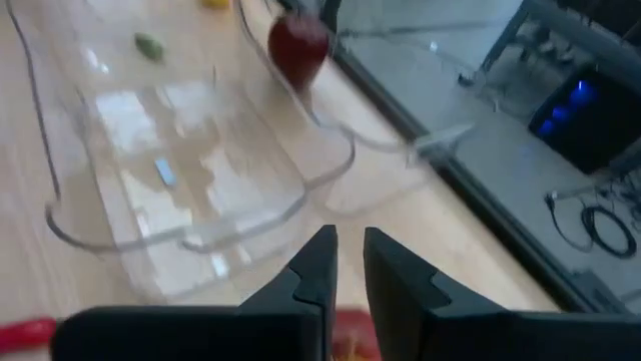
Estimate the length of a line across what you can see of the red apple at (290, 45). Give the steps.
Real size ≈ 6.5 cm
Edges: (269, 35), (322, 61)
Size in the image = √((322 - 269)² + (61 - 35)²) = 59 px
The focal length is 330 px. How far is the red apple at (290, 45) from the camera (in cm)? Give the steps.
Depth = focal length × real size / size in the image = 330 × 6.5 / 59 = 36.4 cm
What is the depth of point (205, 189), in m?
0.296
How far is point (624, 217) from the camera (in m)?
1.809
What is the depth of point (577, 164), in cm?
202.3
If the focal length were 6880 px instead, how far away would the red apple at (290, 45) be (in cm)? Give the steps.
Depth = focal length × real size / size in the image = 6880 × 6.5 / 59 = 758.0 cm
